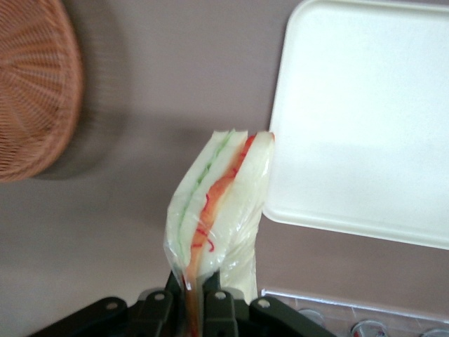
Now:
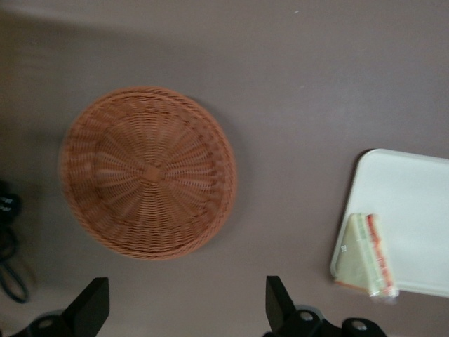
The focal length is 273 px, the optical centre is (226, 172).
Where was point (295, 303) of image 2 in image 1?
hidden
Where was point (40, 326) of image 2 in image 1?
on the gripper
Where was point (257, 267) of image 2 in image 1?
[158, 200]
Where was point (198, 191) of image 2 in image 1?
[56, 89]
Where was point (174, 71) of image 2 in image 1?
out of view
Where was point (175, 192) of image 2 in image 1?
[28, 92]
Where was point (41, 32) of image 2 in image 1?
out of view
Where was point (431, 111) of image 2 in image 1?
out of view
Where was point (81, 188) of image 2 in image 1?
out of view
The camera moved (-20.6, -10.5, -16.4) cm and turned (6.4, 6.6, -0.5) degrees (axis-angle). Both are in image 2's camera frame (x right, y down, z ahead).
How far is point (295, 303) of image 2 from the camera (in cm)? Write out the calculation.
In image 1: hidden, so can't triangulate
Depth by eye: about 55.5 cm
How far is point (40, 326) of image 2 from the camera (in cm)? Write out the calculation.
In image 1: it moves with the camera, so can't triangulate
Depth by eye: about 9.4 cm
